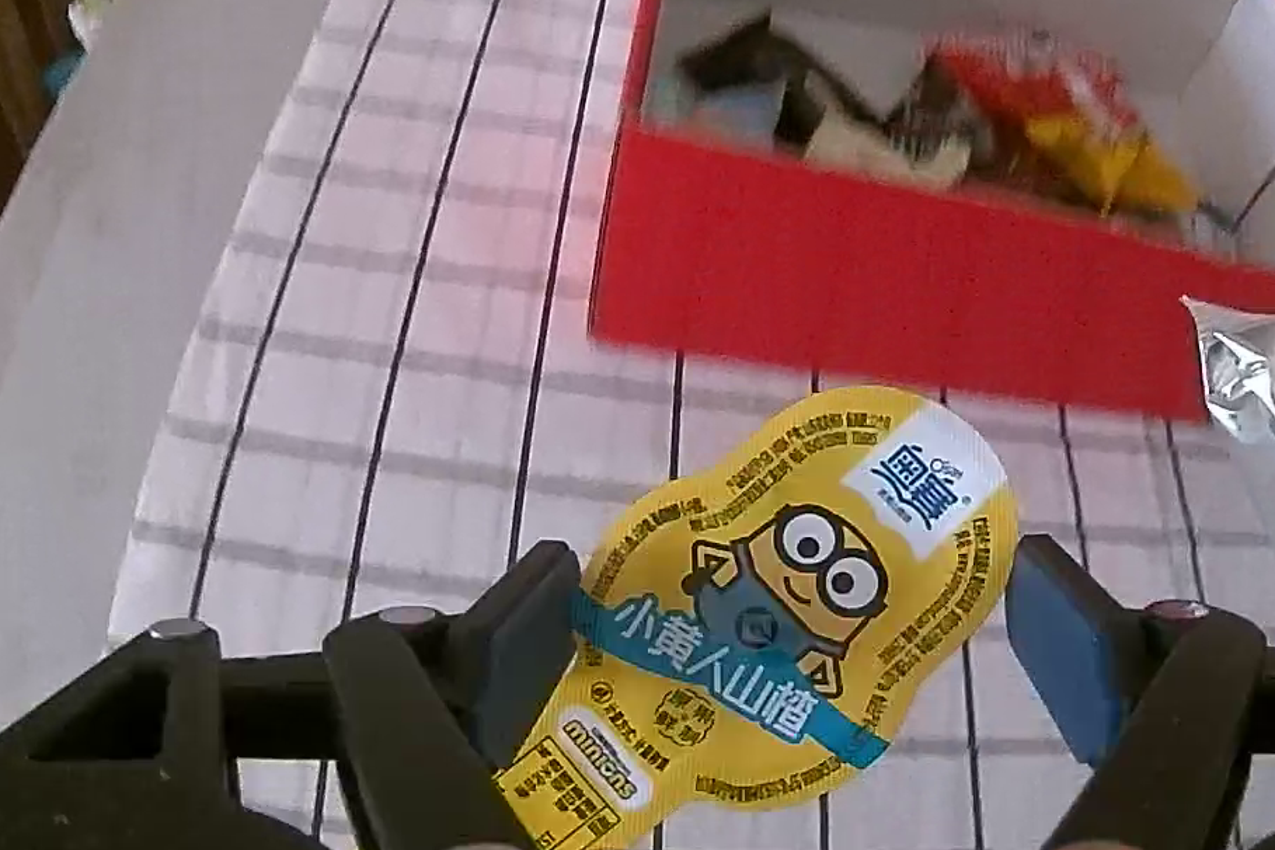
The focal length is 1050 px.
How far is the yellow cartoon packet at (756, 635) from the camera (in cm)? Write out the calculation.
Real size ≈ 5.0 cm
Edge pixels: (665, 485), (844, 780)
Size in the image = √((844 - 665)² + (780 - 485)²) = 345 px
Depth = focal length · real size / size in the image = 1050 · 5.0 / 345 = 15.2 cm
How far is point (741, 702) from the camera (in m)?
0.14
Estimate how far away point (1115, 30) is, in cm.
47.1
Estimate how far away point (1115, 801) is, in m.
0.07
